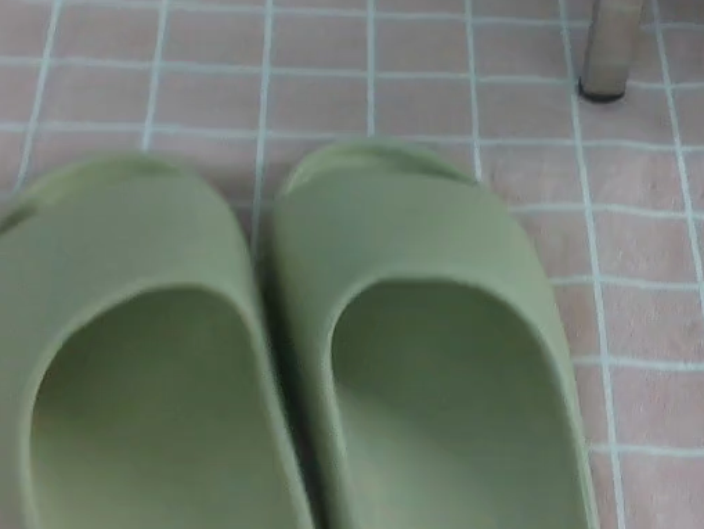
From the camera, how far is pixel (405, 162)?
Roughly 534 mm.

From the camera, how far is pixel (144, 302)?
Roughly 490 mm.

From the camera, how far is pixel (361, 111)?
Roughly 580 mm.

From the camera, how far is pixel (338, 292)?
Roughly 431 mm.

